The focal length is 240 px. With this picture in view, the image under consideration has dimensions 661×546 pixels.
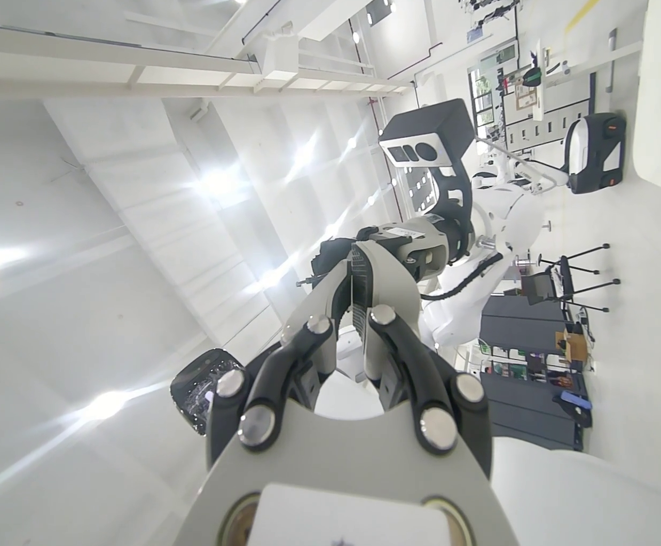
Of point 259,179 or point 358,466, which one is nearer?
point 358,466

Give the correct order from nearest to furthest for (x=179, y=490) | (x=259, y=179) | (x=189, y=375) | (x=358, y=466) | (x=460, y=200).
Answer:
(x=358, y=466)
(x=460, y=200)
(x=189, y=375)
(x=179, y=490)
(x=259, y=179)

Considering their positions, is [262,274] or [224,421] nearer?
[224,421]

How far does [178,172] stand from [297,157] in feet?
7.851

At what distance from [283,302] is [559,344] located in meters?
4.997

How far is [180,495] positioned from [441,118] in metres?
5.468

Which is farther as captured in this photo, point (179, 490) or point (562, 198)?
point (179, 490)

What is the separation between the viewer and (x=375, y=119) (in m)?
6.873

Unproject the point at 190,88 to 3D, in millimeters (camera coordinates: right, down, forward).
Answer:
(-2313, -3094, 3976)

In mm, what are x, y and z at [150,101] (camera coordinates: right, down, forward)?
(-2768, -2689, 3775)

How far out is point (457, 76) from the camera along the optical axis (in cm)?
517.8

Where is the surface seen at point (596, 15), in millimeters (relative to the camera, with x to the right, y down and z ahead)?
(2516, -2442, 1846)

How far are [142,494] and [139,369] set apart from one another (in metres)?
1.596

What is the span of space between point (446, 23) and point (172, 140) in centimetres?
606.3

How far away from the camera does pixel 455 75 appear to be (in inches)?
205.05

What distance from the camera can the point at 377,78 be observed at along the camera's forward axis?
6071mm

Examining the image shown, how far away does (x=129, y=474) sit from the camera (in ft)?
11.517

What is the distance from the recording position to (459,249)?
0.226 meters

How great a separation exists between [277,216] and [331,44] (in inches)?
172.46

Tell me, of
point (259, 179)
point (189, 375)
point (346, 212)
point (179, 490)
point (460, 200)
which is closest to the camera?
point (460, 200)

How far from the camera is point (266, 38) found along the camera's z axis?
13.416 feet

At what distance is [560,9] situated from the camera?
2488 mm

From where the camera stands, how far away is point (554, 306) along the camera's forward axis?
3575mm
